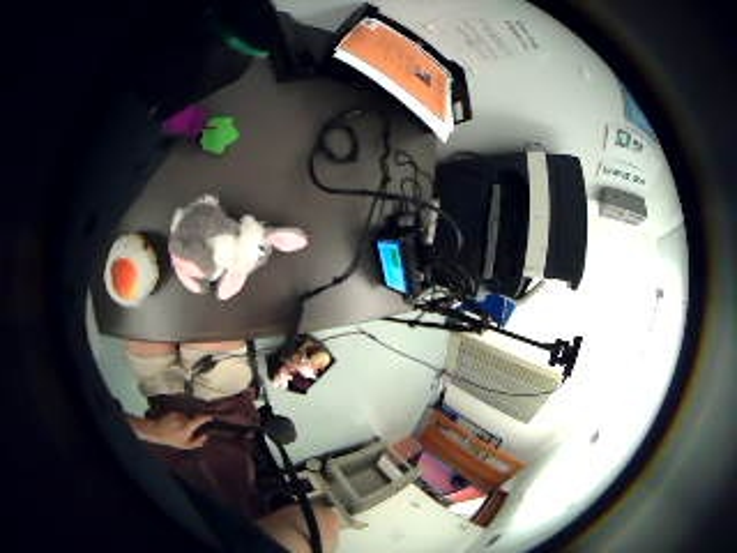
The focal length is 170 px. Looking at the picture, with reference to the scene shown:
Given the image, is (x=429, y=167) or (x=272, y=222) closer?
(x=272, y=222)

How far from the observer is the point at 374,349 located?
1568mm

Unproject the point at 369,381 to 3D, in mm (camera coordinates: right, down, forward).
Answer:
(-46, 1209, 1621)

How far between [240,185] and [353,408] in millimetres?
2183

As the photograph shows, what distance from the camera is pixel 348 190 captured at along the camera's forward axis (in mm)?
225

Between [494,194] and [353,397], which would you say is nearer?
[494,194]

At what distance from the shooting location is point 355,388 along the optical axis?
1524 mm

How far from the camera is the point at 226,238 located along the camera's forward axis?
160 mm

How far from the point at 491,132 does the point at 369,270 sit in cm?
82.7

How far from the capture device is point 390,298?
17.53 inches

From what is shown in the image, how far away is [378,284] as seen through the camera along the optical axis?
413 millimetres

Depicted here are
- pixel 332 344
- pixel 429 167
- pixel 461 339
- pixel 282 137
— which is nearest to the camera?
pixel 282 137

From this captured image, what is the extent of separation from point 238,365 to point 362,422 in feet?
7.27

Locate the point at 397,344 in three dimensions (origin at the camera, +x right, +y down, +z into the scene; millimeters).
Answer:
(247, 832, 1751)

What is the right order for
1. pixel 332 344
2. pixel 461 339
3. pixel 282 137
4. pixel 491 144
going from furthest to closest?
pixel 461 339, pixel 332 344, pixel 491 144, pixel 282 137

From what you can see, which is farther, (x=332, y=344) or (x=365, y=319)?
(x=332, y=344)

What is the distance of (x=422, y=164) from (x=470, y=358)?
113.09 inches

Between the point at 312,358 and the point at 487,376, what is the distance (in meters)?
2.62

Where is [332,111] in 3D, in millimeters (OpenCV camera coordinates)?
(-83, -311, 267)

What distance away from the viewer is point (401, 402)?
82.33 inches

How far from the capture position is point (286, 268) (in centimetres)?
28.7

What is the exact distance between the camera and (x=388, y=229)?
0.39 metres

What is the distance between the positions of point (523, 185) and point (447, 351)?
273.1 centimetres
